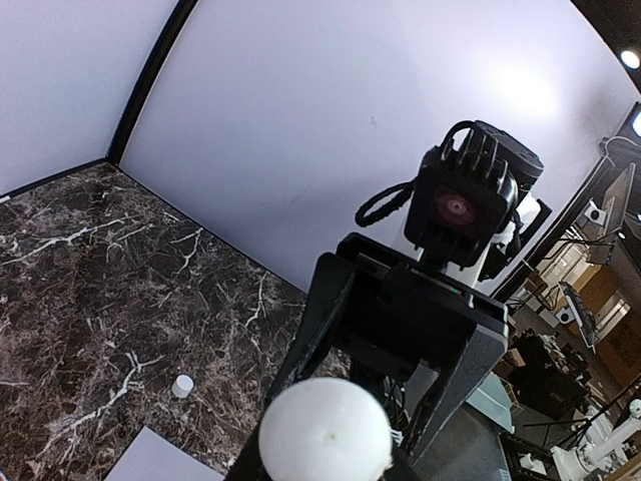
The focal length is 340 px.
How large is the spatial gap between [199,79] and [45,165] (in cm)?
38.5

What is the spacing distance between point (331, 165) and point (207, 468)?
0.608 metres

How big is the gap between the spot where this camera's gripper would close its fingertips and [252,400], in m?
0.418

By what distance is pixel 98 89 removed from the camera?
0.565 meters

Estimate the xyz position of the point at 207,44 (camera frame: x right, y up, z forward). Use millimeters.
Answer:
(-233, 439, 657)

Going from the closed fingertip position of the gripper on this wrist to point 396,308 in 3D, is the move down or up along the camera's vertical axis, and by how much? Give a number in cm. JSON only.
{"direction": "up", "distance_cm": 1.9}

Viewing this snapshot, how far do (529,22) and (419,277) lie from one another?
2.434 ft

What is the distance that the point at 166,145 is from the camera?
0.758 m

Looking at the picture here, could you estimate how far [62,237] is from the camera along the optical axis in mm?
463

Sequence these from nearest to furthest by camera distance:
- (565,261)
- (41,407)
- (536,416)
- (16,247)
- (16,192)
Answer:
(41,407), (16,247), (16,192), (536,416), (565,261)

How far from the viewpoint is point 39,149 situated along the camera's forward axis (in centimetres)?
48.8

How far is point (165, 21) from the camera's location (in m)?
0.618

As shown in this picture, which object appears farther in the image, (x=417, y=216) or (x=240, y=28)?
(x=240, y=28)

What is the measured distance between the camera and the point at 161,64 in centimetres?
68.3

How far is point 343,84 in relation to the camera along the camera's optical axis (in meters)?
0.660

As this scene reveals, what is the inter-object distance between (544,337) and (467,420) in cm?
405.0

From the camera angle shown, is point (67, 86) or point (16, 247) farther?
point (67, 86)

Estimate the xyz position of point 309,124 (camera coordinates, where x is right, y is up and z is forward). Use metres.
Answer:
(-0.005, 0.248, 0.702)

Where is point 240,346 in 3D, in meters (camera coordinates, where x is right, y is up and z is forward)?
(-0.117, -0.170, 0.536)

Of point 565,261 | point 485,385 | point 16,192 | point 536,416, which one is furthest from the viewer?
point 565,261

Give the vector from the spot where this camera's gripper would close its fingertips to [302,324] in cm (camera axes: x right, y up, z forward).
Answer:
(-0.7, 1.7, 6.0)

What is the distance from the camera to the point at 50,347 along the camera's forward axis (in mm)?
325

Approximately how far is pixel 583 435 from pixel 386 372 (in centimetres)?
359.0

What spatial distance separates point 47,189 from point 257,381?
1.715 ft

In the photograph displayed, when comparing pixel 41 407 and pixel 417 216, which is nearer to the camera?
pixel 417 216

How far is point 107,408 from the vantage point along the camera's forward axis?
1.047 ft

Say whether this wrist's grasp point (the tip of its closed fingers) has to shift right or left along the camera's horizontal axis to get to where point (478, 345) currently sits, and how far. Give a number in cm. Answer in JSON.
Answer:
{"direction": "right", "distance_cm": 7.4}
